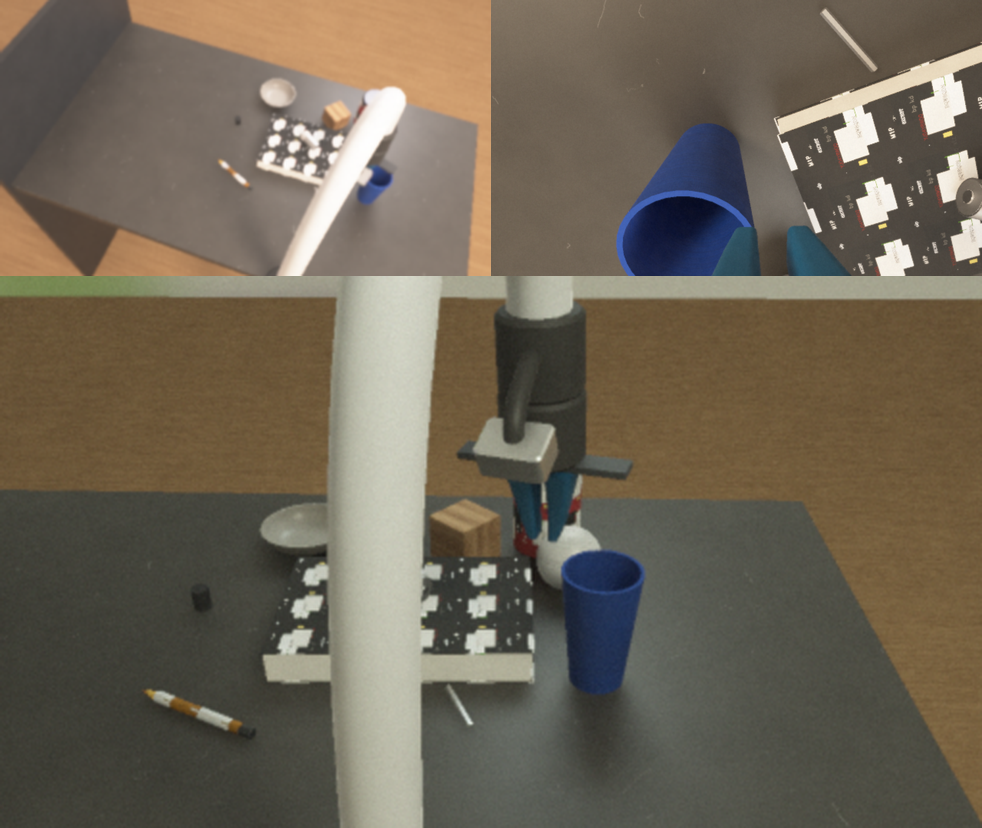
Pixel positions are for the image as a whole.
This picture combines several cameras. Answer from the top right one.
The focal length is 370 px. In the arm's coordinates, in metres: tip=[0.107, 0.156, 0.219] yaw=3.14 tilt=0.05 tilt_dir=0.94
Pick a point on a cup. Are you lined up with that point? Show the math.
Cup: at (687, 221)
Going straight down, the gripper lands at: (757, 97)
Offset right in the image ≈ -0.047 m
Offset up in the image ≈ -0.066 m
Image right, in the arm's axes = (cos(yaw), sin(yaw)) = (cos(3.14), sin(3.14)) = (-1.000, 0.002)
Image up, in the arm's axes = (-sin(yaw), cos(yaw)) = (-0.002, -1.000)
Move = offset right * image right + offset up * image up = -0.047 * (-1.000, 0.002) + (-0.066) * (-0.002, -1.000) = (0.047, 0.066) m
Goal = tip + move = (0.107, 0.156) + (0.047, 0.066) = (0.154, 0.222) m
Length of the move = sqrt(0.047^2 + 0.066^2) = 0.081 m
Lined up (within 0.02 m)? 0.081 >= 0.02, so no
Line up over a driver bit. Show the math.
Driver bit: at (848, 39)
Going straight down, the gripper lands at: (757, 97)
Offset right in the image ≈ 0.060 m
Offset up in the image ≈ 0.041 m
Image right, in the arm's axes = (cos(yaw), sin(yaw)) = (cos(3.14), sin(3.14)) = (-1.000, 0.002)
Image up, in the arm's axes = (-sin(yaw), cos(yaw)) = (-0.002, -1.000)
Move = offset right * image right + offset up * image up = 0.060 * (-1.000, 0.002) + 0.041 * (-0.002, -1.000) = (-0.060, -0.041) m
Goal = tip + move = (0.107, 0.156) + (-0.060, -0.041) = (0.047, 0.115) m
Length of the move = sqrt((-0.060)^2 + (-0.041)^2) = 0.073 m
Lined up before moving (within 0.02 m)? 0.073 >= 0.02, so no
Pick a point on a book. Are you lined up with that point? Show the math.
Book: at (894, 169)
Going straight down, the gripper lands at: (757, 97)
Offset right in the image ≈ 0.090 m
Offset up in the image ≈ -0.041 m
Image right, in the arm's axes = (cos(yaw), sin(yaw)) = (cos(3.14), sin(3.14)) = (-1.000, 0.002)
Image up, in the arm's axes = (-sin(yaw), cos(yaw)) = (-0.002, -1.000)
Move = offset right * image right + offset up * image up = 0.090 * (-1.000, 0.002) + (-0.041) * (-0.002, -1.000) = (-0.090, 0.041) m
Goal = tip + move = (0.107, 0.156) + (-0.090, 0.041) = (0.017, 0.197) m
Length of the move = sqrt((-0.090)^2 + 0.041^2) = 0.099 m
Lined up (within 0.02 m)? 0.099 >= 0.02, so no
